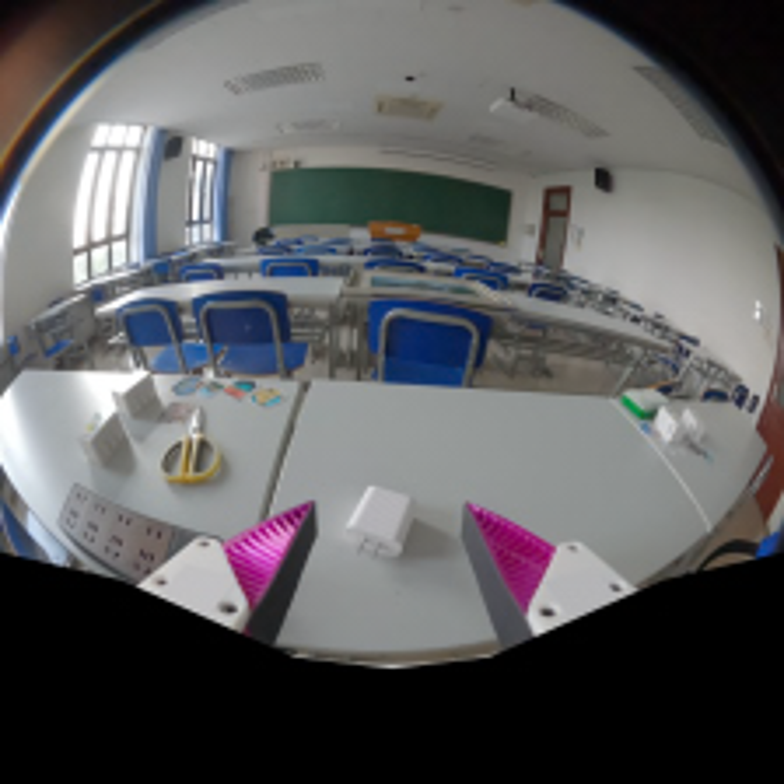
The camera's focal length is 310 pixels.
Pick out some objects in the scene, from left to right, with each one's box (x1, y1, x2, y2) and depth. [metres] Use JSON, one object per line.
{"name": "white box", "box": [112, 374, 161, 416], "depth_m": 0.359}
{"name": "blue chair", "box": [116, 298, 210, 374], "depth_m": 0.893}
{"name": "yellow-handled scissors", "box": [161, 410, 220, 483], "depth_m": 0.288}
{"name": "blue chair", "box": [178, 262, 224, 284], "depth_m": 1.556}
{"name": "blue chair", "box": [192, 290, 308, 378], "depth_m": 0.966}
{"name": "blue curtain", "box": [214, 147, 234, 242], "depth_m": 4.385}
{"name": "blue chair", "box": [259, 256, 318, 276], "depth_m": 1.754}
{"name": "green chalkboard", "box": [270, 168, 511, 242], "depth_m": 6.091}
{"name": "white box", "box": [346, 486, 413, 556], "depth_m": 0.239}
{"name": "blue chair", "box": [368, 301, 494, 385], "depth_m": 0.944}
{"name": "blue chair", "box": [455, 266, 508, 290], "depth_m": 1.853}
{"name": "brown door", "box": [536, 186, 570, 270], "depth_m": 5.138}
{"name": "black wall speaker", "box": [595, 168, 612, 192], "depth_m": 3.221}

